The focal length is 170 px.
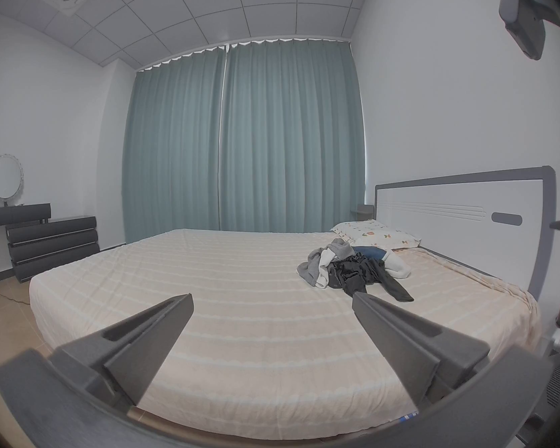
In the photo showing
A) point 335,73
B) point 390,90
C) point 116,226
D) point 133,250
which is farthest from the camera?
point 116,226

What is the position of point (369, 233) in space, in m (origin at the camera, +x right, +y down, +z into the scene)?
(0.589, 0.069, 1.074)

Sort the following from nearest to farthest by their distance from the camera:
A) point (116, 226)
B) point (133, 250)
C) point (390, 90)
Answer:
point (133, 250), point (390, 90), point (116, 226)

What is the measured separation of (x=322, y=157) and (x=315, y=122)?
16.51 inches

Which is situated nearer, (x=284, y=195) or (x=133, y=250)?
(x=133, y=250)

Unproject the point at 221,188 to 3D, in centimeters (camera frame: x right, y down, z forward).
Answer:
(-69.1, -41.3, 194.3)

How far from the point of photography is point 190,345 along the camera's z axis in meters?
0.325

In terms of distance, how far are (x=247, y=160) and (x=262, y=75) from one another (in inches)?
44.79

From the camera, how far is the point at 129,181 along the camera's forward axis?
6.482ft

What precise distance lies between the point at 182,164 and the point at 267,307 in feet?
6.892

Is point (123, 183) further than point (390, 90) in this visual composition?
Yes

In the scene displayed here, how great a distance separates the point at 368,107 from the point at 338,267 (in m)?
1.852

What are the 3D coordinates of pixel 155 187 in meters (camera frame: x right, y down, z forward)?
(-1.681, -0.474, 1.981)

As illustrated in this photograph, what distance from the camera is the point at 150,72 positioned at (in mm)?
1695

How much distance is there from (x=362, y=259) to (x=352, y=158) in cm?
153.3

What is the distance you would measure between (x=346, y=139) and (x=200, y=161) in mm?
1756

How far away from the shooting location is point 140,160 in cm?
192.5

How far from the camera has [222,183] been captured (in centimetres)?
193.6

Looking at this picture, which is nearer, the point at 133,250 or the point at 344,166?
the point at 133,250

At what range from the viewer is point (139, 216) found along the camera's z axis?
2057 millimetres

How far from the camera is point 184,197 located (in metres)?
1.987

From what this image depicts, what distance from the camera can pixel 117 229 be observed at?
1.975 m

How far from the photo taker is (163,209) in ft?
6.647
